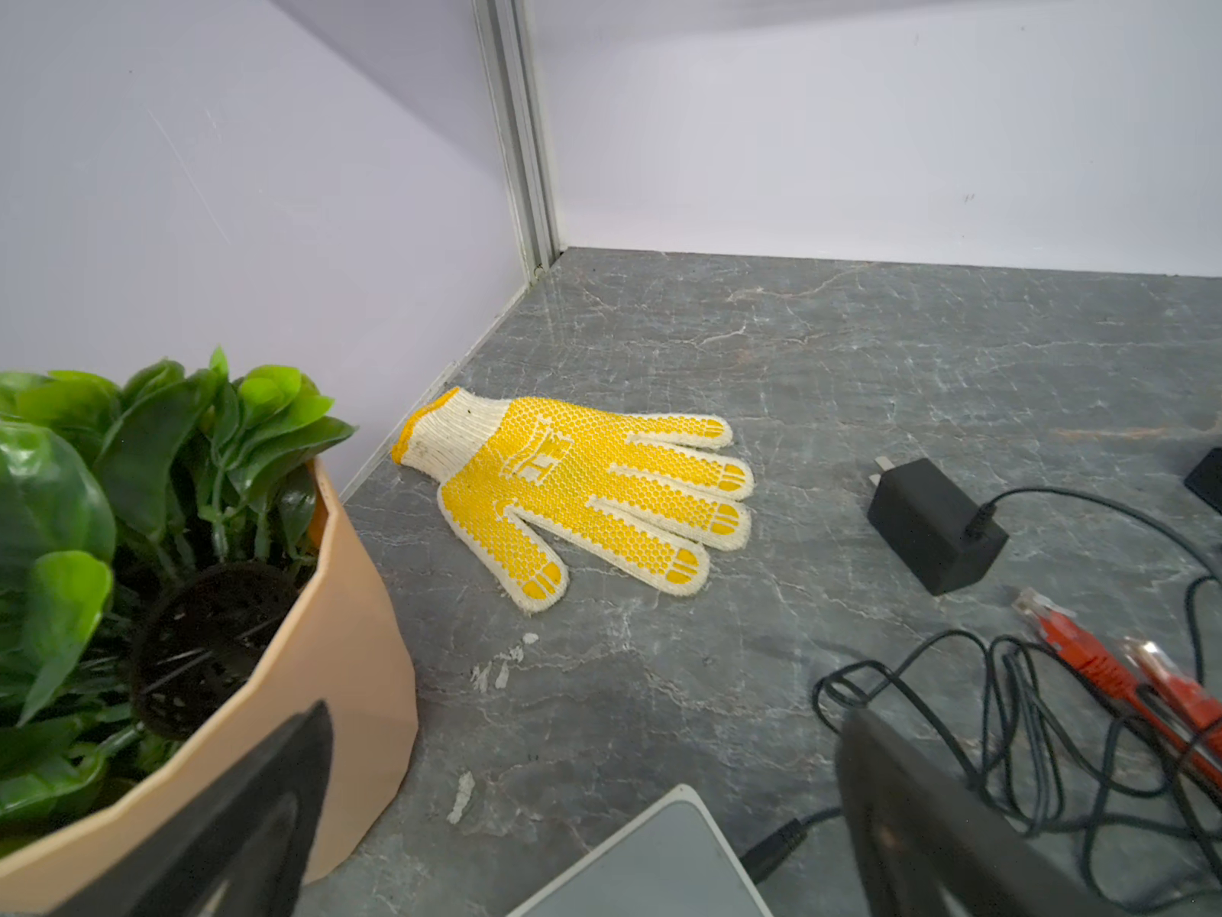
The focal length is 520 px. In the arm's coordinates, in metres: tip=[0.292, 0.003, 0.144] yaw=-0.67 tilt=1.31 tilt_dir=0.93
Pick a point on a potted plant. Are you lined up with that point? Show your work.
Potted plant: at (75, 565)
Going straight down, the gripper lands at: (612, 906)
Error right in the picture: about -0.108 m
Error up in the picture: about 0.035 m
Picture right, in the arm's axes = (cos(yaw), sin(yaw)) = (cos(-0.67), sin(-0.67)) = (0.784, -0.621)
Picture up, in the arm's axes = (-sin(yaw), cos(yaw)) = (0.621, 0.784)
Move = error right * picture right + error up * picture up = -0.108 * (0.784, -0.621) + 0.035 * (0.621, 0.784) = (-0.063, 0.095) m
Goal = tip + move = (0.292, 0.003) + (-0.063, 0.095) = (0.229, 0.098) m
Length of the move = sqrt((-0.063)^2 + 0.095^2) = 0.114 m
Lined up (within 0.02 m)? 0.114 >= 0.02, so no
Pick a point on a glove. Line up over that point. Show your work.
Glove: at (594, 475)
Going straight down, the gripper lands at: (612, 906)
Error right in the picture: about 0.005 m, after correcting for the viewing angle (in raw pixels, the point is left of the landing spot)
Error up in the picture: about 0.194 m
Picture right, in the arm's axes = (cos(yaw), sin(yaw)) = (cos(-0.67), sin(-0.67)) = (0.784, -0.621)
Picture up, in the arm's axes = (-sin(yaw), cos(yaw)) = (0.621, 0.784)
Move = error right * picture right + error up * picture up = 0.005 * (0.784, -0.621) + 0.194 * (0.621, 0.784) = (0.124, 0.149) m
Goal = tip + move = (0.292, 0.003) + (0.124, 0.149) = (0.416, 0.152) m
Length of the move = sqrt(0.124^2 + 0.149^2) = 0.194 m
Lined up before the move (within 0.02 m)? 0.194 >= 0.02, so no
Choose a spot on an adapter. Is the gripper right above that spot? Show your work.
Adapter: at (920, 510)
Going straight down, the gripper lands at: (612, 906)
Error right in the picture: about 0.154 m
Error up in the picture: about 0.122 m
Picture right, in the arm's axes = (cos(yaw), sin(yaw)) = (cos(-0.67), sin(-0.67)) = (0.784, -0.621)
Picture up, in the arm's axes = (-sin(yaw), cos(yaw)) = (0.621, 0.784)
Move = error right * picture right + error up * picture up = 0.154 * (0.784, -0.621) + 0.122 * (0.621, 0.784) = (0.196, 0.000) m
Goal = tip + move = (0.292, 0.003) + (0.196, 0.000) = (0.488, 0.003) m
Length of the move = sqrt(0.196^2 + 0.000^2) = 0.196 m
Lined up (within 0.02 m)? 0.196 >= 0.02, so no
